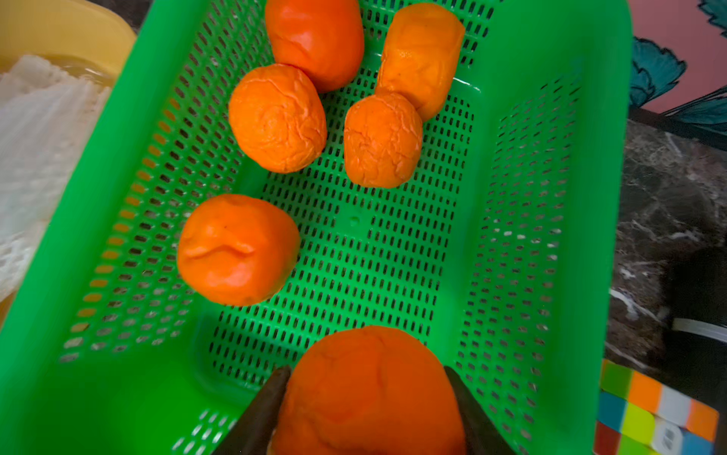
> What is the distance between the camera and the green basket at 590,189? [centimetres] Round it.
14 cm
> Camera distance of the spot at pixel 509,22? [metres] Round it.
0.19 m
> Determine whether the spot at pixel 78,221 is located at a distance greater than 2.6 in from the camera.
Yes
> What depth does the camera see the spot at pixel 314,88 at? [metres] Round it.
0.18 m
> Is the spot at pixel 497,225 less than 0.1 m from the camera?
No
